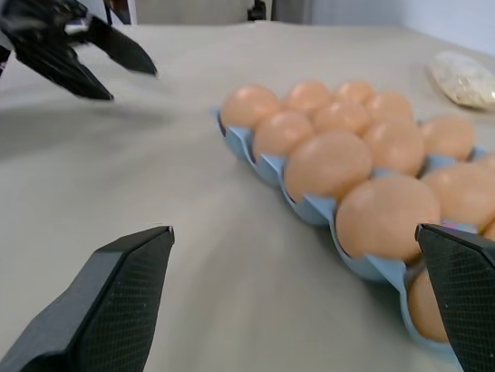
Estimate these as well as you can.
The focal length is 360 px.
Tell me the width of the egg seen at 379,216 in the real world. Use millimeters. around 49 millimeters
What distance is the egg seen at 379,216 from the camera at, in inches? around 6.5 inches
